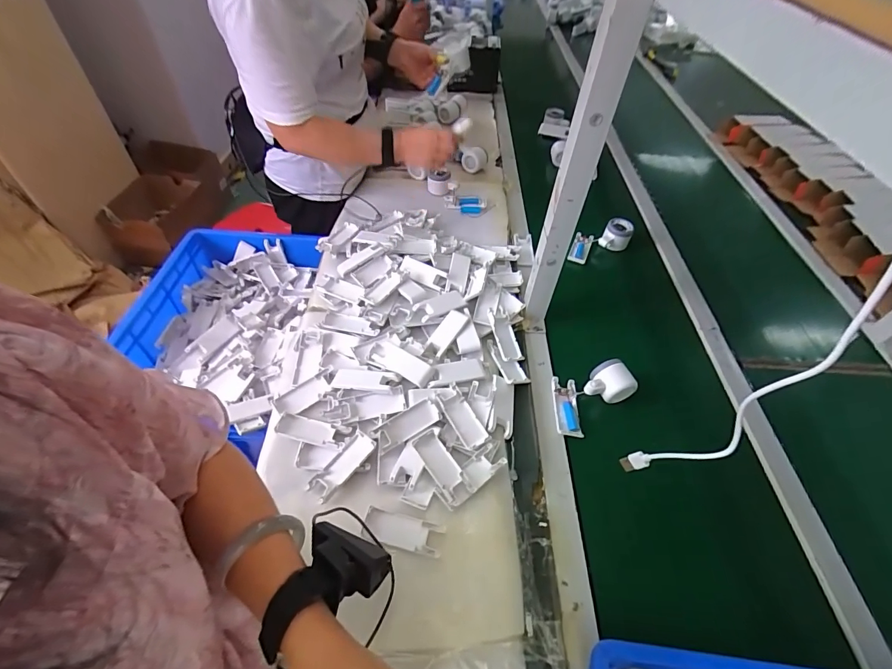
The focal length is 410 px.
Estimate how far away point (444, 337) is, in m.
0.700
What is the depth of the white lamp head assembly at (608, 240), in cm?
94.7
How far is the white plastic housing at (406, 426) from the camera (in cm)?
59.6
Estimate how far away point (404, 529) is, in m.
0.515
